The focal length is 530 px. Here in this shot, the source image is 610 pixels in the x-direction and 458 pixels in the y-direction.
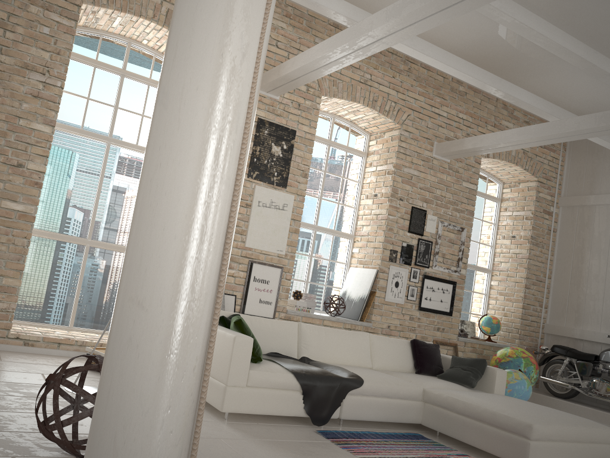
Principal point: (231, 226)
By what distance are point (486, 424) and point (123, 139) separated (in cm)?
494

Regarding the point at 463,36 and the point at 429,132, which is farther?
the point at 429,132

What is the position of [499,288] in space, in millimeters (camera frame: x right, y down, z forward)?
(4714, 1102, 9352)

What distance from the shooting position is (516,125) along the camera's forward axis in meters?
8.92

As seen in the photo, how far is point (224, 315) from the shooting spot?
16.5 ft

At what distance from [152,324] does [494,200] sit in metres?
9.89

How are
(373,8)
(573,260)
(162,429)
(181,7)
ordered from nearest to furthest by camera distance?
(162,429) → (181,7) → (373,8) → (573,260)

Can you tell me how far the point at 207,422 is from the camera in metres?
4.02

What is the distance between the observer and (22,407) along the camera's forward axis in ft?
11.8

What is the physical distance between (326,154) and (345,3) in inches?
103

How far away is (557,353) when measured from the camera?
8.45 meters

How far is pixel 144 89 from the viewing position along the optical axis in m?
6.75

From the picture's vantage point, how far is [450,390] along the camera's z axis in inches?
197

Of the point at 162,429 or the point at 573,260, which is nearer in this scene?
the point at 162,429

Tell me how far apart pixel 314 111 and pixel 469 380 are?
3.75 meters

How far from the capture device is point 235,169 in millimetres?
1181

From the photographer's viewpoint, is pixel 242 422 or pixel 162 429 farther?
pixel 242 422

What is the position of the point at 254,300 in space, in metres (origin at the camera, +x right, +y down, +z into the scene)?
(0.28, 0.93, 6.62)

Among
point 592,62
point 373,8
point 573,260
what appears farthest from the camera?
point 573,260

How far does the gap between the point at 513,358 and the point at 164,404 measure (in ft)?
26.5

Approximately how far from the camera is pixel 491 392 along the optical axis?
5489 mm

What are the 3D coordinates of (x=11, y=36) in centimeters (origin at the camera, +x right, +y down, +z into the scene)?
(-224, -193, 540)

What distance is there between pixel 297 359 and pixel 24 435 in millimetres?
2882
